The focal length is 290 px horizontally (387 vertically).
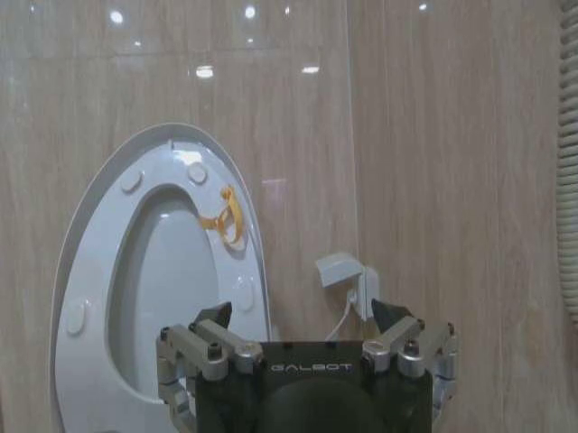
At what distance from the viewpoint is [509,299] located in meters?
0.35

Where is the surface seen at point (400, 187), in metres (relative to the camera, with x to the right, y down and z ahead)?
(0.227, -0.050, 0.606)

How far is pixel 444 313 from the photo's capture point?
47.7cm

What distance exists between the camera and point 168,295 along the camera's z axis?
57.3 centimetres

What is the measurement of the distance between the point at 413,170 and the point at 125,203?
546 millimetres

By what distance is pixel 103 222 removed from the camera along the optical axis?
21.54 inches

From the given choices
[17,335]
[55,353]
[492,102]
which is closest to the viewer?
[492,102]

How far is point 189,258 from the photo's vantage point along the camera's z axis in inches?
22.92

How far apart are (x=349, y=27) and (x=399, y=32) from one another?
309mm

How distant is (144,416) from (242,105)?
61.8 cm

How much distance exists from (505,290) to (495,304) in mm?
22

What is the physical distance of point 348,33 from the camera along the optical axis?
0.86 meters

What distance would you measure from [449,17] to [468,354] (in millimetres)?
374

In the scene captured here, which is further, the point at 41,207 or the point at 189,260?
the point at 41,207

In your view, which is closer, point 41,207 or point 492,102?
point 492,102

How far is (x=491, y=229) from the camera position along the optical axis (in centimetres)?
37.4

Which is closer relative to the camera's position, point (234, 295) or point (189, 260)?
point (234, 295)

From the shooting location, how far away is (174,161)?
1.916 feet

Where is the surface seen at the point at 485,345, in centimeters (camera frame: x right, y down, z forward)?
(26.2, 12.8, 39.3)

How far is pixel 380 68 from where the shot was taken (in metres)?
0.67

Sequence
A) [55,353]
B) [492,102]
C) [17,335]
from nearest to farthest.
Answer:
[492,102]
[55,353]
[17,335]

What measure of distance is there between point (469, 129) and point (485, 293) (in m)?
0.17

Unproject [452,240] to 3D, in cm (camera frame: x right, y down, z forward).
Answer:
(25.0, 2.5, 45.3)
